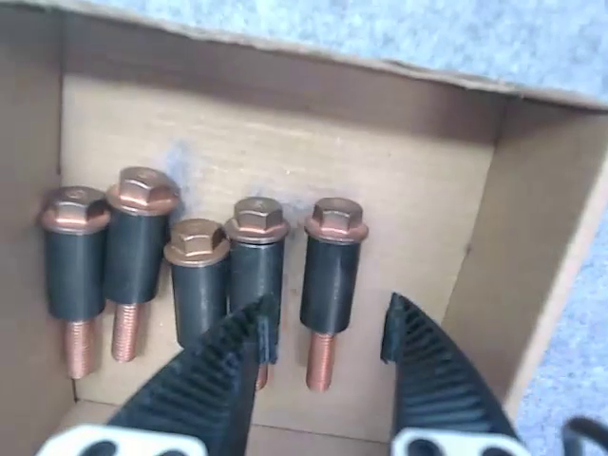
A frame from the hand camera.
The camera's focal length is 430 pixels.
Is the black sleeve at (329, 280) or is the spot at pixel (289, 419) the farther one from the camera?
Between the spot at pixel (289, 419) and the black sleeve at (329, 280), the one that lies farther from the camera is the spot at pixel (289, 419).
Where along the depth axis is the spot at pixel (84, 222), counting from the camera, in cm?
In camera coordinates, the spot at pixel (84, 222) has a depth of 13.1 cm.
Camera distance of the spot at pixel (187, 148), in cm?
In camera coordinates, the spot at pixel (187, 148) has a depth of 14.0 cm.
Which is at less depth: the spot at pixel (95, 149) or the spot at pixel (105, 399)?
In the depth comparison of the spot at pixel (95, 149) and the spot at pixel (105, 399), the closer one is the spot at pixel (95, 149).
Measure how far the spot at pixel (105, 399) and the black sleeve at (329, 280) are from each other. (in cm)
As the crow flies, the spot at pixel (105, 399) to the black sleeve at (329, 280) is 11.4 cm.
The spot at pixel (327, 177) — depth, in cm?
The spot at pixel (327, 177) has a depth from the camera of 14.3 cm.
